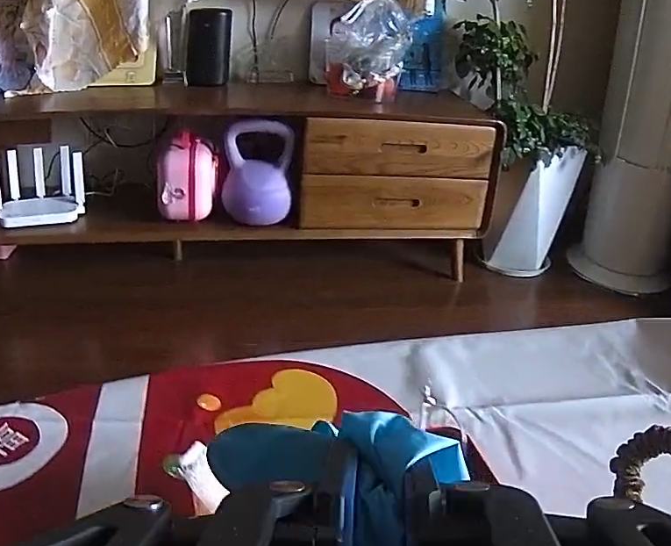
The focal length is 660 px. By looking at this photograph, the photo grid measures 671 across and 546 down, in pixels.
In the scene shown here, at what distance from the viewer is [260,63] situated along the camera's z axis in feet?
5.871

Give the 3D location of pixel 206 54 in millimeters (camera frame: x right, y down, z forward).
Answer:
(-347, -579, 1660)

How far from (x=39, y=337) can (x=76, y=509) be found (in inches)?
44.97

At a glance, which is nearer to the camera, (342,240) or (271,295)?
(271,295)

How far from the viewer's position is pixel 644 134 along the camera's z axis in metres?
1.664

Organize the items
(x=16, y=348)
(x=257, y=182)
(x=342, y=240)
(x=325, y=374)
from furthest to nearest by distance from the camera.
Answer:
(x=342, y=240), (x=257, y=182), (x=16, y=348), (x=325, y=374)

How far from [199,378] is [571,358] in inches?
13.76

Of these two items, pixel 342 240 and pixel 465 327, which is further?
pixel 342 240

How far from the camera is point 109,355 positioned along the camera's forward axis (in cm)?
138.2

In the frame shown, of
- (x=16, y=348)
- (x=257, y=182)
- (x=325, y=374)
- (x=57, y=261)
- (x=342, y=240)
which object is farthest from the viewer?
(x=342, y=240)

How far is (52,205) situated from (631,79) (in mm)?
1611

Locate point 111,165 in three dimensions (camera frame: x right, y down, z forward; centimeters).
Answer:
(-64.3, -31.0, 179.5)

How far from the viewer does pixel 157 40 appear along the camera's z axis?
1.618m

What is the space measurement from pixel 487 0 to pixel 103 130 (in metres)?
1.132

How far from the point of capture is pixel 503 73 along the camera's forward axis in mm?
1697

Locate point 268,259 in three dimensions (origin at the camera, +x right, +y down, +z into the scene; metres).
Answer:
(-0.185, -0.038, 1.817)

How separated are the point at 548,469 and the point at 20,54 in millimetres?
1667

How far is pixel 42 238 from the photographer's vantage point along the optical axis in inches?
61.56

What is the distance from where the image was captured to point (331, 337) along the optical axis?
1531mm

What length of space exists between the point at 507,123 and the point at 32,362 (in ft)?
4.289

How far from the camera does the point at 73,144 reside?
5.494 ft

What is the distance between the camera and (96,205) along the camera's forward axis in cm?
169.9

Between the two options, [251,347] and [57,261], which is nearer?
[251,347]
